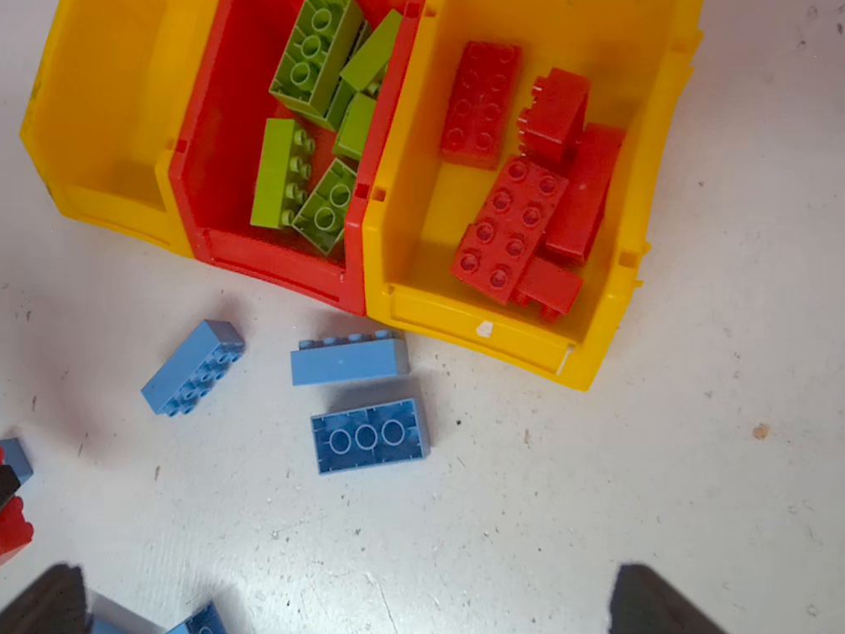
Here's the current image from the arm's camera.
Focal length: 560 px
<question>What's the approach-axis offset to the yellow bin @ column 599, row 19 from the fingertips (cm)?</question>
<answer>About 23.9 centimetres.</answer>
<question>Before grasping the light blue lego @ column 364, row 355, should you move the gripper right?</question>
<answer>yes</answer>
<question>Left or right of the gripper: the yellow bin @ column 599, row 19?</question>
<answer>Hmm, right.</answer>
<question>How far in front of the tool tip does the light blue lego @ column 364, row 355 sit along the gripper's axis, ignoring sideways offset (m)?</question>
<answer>0.202 metres forward.</answer>
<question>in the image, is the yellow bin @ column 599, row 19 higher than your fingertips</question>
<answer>Yes.</answer>
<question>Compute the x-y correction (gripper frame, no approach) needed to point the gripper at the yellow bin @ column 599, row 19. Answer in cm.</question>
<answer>The gripper should go 13.1 centimetres right and 6.8 centimetres up.</answer>
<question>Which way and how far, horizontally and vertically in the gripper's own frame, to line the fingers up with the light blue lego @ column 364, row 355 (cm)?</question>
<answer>Go 1.5 centimetres right and 9.3 centimetres down.</answer>
